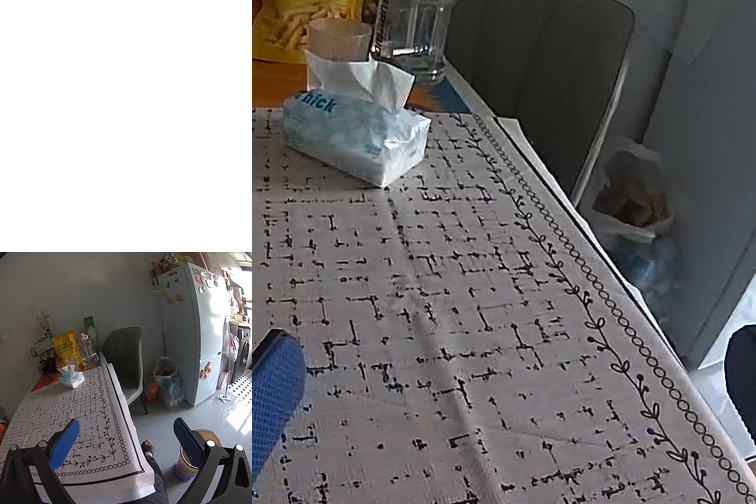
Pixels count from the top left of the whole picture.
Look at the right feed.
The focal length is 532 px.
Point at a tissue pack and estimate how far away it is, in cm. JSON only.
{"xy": [354, 133], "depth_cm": 51.4}
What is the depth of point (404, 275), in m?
0.423
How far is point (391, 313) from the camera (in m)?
0.383
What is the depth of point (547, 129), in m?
1.022
